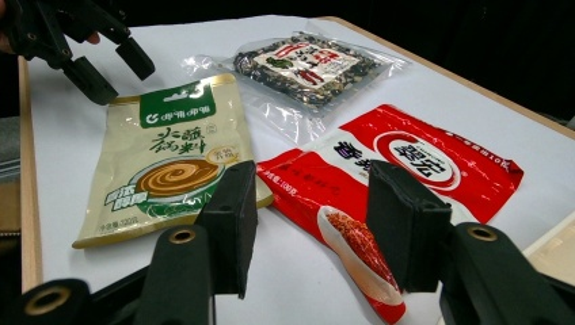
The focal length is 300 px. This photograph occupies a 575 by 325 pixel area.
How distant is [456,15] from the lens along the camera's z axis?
1.334m

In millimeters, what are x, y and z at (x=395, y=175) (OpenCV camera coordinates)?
(33, 4, 90)

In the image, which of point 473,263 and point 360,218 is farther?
point 360,218

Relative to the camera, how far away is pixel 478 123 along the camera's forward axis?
34.8cm

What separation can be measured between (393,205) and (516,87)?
88.01 inches

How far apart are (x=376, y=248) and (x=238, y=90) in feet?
0.696

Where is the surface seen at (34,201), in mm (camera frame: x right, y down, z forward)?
(-185, 28, 214)

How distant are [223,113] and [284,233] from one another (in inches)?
5.64

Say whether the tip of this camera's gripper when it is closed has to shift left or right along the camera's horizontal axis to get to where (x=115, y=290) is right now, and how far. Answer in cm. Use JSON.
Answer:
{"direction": "left", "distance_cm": 4.5}

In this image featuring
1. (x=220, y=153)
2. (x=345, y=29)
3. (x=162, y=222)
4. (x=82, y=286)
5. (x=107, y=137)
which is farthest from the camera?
(x=345, y=29)

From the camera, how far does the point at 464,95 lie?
401 mm

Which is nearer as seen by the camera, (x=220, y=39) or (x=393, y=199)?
(x=393, y=199)

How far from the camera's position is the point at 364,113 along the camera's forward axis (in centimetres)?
33.9

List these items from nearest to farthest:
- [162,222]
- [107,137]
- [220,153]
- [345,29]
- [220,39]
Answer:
[162,222] < [220,153] < [107,137] < [220,39] < [345,29]

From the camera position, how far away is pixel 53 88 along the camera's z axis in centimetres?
32.0

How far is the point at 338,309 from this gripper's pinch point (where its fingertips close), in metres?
0.104

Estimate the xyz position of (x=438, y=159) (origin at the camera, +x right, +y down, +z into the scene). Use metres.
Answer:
(0.147, -0.003, 0.285)

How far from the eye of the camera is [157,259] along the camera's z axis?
60 mm

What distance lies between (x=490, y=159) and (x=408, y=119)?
0.088 m

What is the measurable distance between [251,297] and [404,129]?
23.5cm

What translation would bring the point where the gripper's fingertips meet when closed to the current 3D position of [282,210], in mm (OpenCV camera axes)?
(-12, 29, 107)

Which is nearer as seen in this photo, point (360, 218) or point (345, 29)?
point (360, 218)

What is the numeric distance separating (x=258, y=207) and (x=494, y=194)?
0.207m

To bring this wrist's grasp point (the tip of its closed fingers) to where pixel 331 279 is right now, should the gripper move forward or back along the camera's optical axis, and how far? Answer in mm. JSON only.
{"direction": "forward", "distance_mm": 75}

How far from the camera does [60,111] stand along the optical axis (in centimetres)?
29.1

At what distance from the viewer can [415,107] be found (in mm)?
362

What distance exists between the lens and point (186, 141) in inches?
10.19
